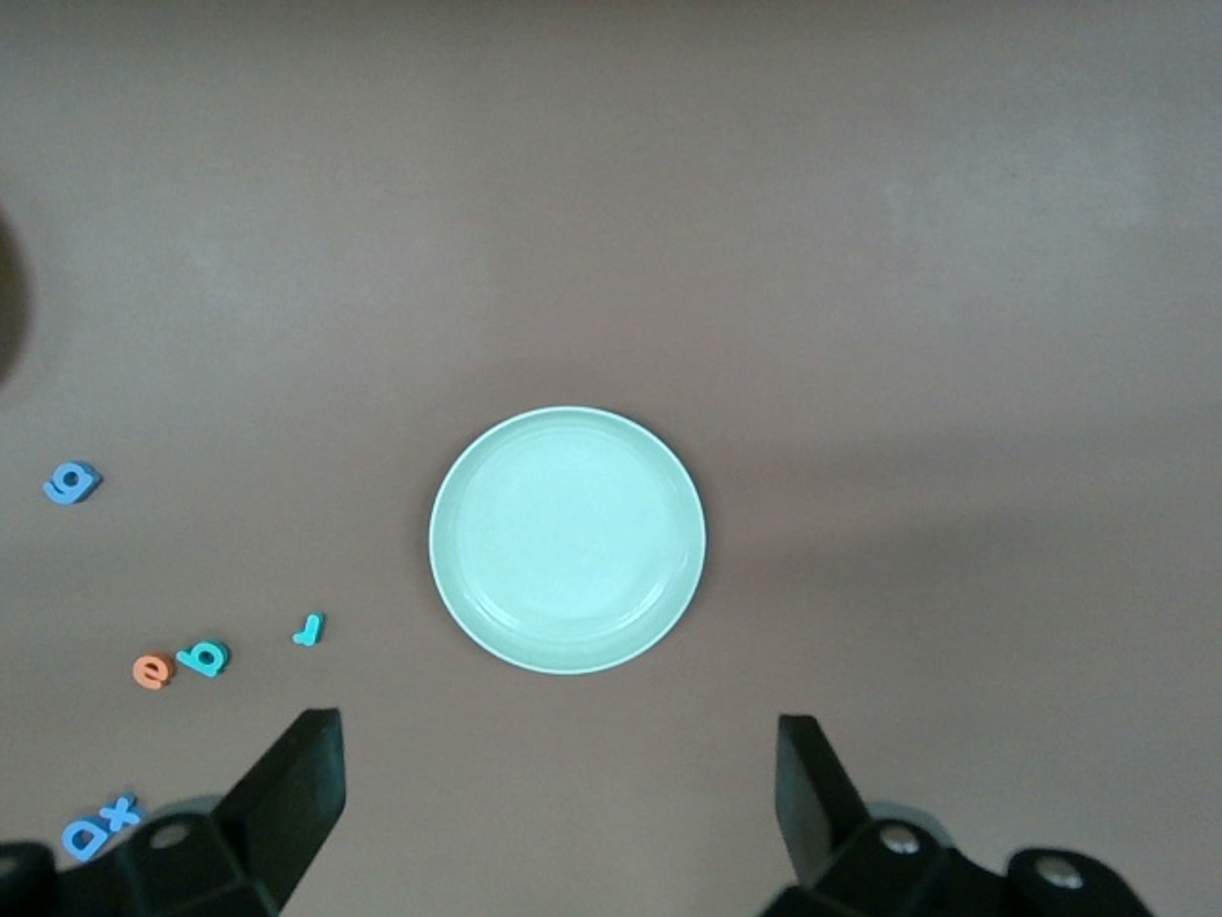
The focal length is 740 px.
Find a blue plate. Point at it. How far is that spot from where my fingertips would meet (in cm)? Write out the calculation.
Where the fingertips would meet: pixel (567, 730), depth: about 16.4 cm
Blue plate: pixel (566, 530), depth: about 55.1 cm
Ahead = object depth - fingertip depth = 55.1 - 16.4 = 38.7 cm
Right of the fingertips: about -2.6 cm
Down from the fingertips: about -0.9 cm
Distance = sqrt(ahead^2 + right^2 + down^2) = sqrt(38.7^2 + (-2.6)^2 + (-0.9)^2) = 38.8 cm
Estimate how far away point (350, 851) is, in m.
0.591
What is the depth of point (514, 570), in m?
0.553
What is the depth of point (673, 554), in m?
0.552
